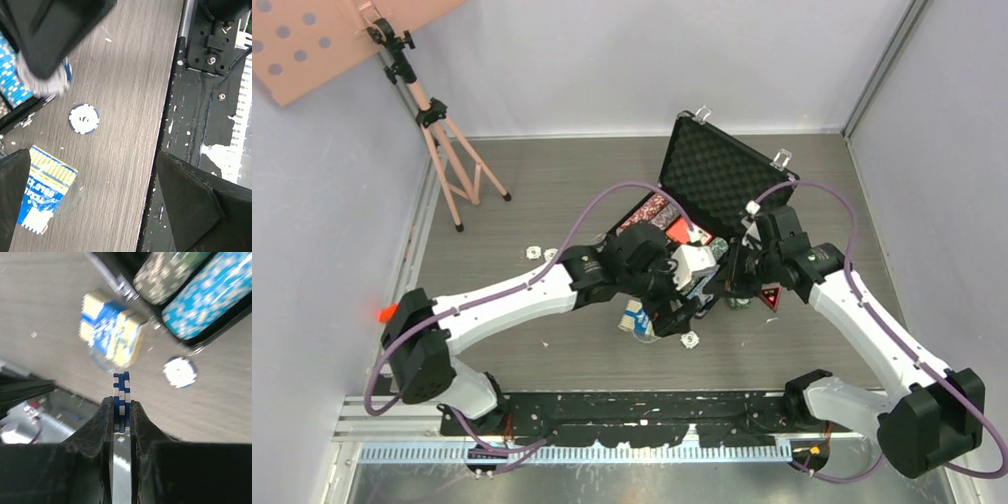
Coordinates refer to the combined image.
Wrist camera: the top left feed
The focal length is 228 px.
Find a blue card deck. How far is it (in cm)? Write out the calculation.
Pixel: (49, 183)
Opposite edges: (18, 223), (55, 157)
Size in pixels = sqrt((55 - 18)^2 + (223 - 157)^2) = 76 px
True size: about 9.0 cm
Distance from the camera = focal length * true size / size in pixels = 228 * 9.0 / 76 = 27.0 cm
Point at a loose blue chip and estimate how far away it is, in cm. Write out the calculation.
Pixel: (84, 119)
Opposite edges: (77, 105), (90, 132)
Size in pixels = sqrt((90 - 77)^2 + (132 - 105)^2) = 30 px
True size: about 4.0 cm
Distance from the camera = focal length * true size / size in pixels = 228 * 4.0 / 30 = 30.4 cm
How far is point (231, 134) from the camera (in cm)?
33.5
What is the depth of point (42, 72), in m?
0.15
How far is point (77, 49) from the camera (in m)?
0.30
